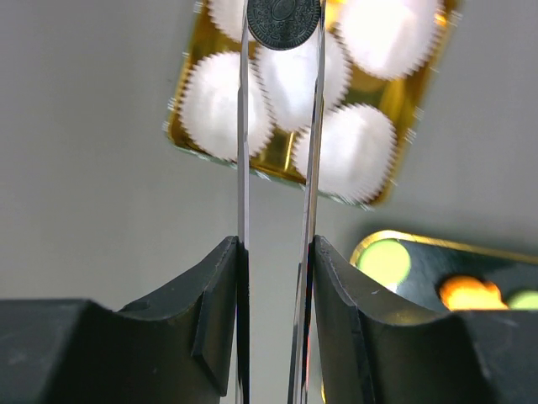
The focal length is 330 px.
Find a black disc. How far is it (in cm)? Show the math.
Pixel: (281, 24)
Opposite edges: (249, 25), (316, 25)
Size in the image = 316 - 249 = 67 px
True size ≈ 3.4 cm
Distance from the camera = focal length * true size / size in the image = 330 * 3.4 / 67 = 16.7 cm
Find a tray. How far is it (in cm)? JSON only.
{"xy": [398, 97], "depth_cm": 25.3}
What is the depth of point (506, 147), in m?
0.285
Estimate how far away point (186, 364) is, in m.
0.063
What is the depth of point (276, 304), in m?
0.310
